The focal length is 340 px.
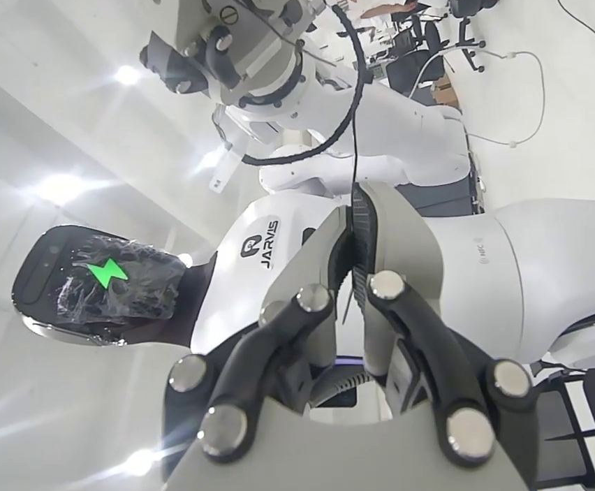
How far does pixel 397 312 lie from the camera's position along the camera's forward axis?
8.1 cm

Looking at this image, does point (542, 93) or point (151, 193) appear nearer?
point (542, 93)

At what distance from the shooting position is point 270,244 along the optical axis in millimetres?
433

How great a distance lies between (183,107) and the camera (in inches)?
169.87

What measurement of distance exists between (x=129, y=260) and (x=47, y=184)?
3780 mm

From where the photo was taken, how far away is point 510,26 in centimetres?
193.3

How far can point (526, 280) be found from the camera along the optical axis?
38.4cm

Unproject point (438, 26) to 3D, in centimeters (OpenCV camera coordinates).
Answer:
(155.6, -239.7, 321.9)

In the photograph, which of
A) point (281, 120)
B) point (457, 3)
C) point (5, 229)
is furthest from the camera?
point (5, 229)

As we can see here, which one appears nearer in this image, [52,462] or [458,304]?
[458,304]

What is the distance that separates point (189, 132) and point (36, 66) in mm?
1684

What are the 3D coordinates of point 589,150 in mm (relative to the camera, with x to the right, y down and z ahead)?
(1449, -459, 1426)

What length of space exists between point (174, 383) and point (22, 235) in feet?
13.430

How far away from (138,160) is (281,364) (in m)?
4.286

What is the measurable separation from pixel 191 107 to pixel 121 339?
4.546 meters

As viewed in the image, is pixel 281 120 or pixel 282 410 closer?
pixel 282 410

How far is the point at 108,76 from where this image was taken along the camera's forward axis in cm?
366.2

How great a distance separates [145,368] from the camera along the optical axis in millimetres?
4113

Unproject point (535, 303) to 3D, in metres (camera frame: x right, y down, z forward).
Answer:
(0.290, 0.072, 0.381)

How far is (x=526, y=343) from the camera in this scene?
1.332 ft

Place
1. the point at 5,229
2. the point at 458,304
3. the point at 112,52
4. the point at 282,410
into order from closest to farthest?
the point at 282,410 → the point at 458,304 → the point at 5,229 → the point at 112,52

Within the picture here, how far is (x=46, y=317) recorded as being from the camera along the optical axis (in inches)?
16.91

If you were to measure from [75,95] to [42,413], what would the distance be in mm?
3127
